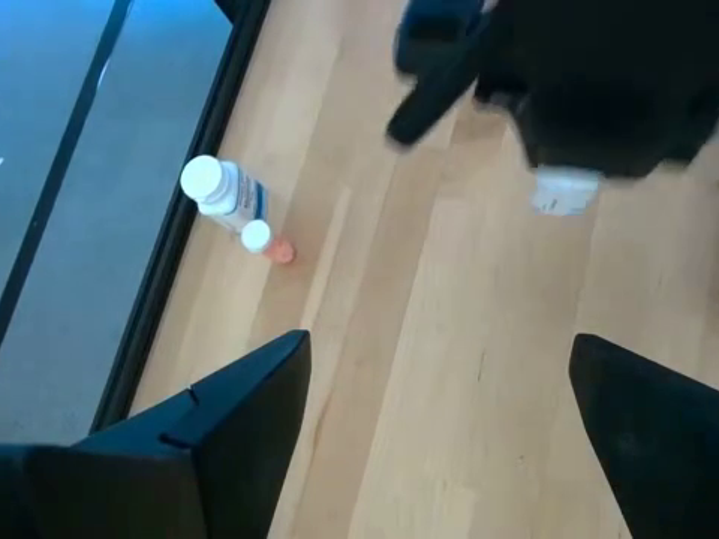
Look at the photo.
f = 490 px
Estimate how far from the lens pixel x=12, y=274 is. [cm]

167.7

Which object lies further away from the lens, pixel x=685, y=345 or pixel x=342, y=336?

pixel x=342, y=336

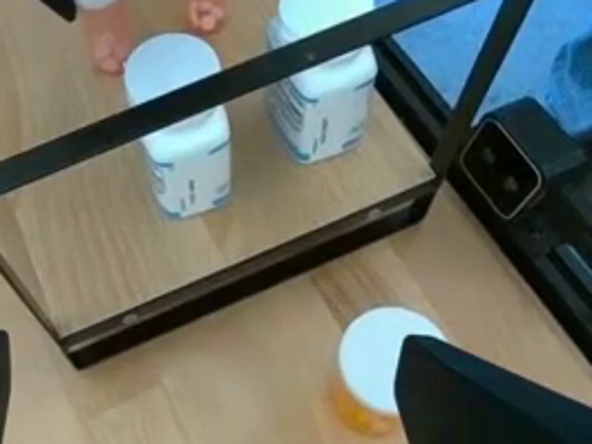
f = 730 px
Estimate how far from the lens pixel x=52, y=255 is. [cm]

34.2

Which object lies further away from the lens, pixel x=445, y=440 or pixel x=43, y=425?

pixel x=43, y=425

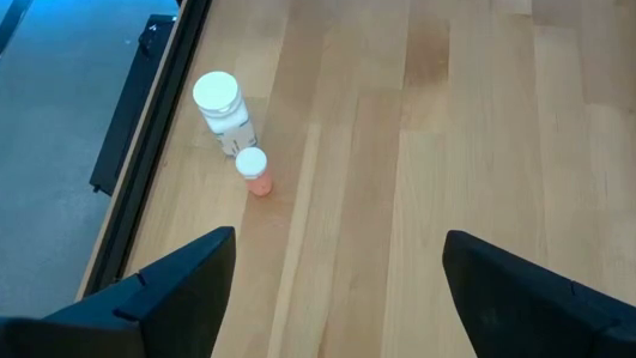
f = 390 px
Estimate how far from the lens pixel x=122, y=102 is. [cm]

83.4

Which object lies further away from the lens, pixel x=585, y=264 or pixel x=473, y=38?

pixel x=473, y=38

